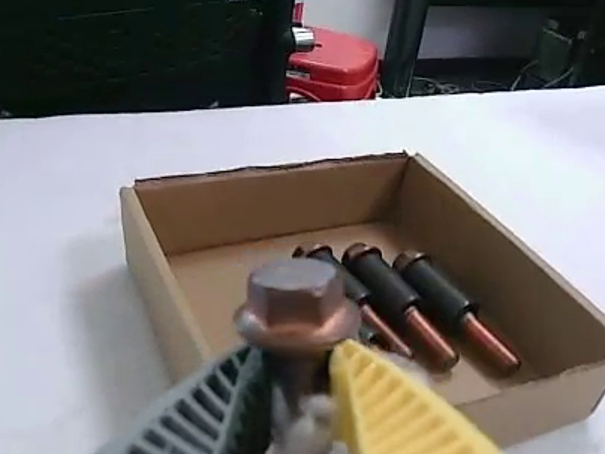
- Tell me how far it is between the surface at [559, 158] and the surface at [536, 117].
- About 58 millimetres.
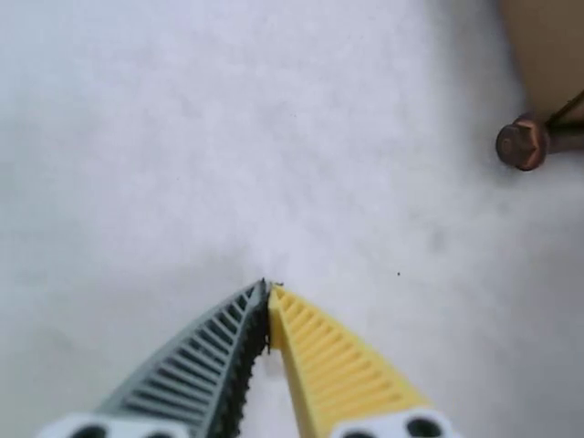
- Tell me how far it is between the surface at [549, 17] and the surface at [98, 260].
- About 184 millimetres.
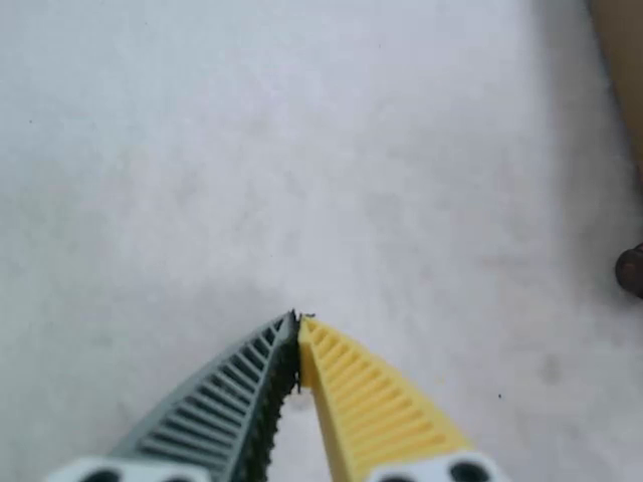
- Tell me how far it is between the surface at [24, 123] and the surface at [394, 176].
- About 147 millimetres.
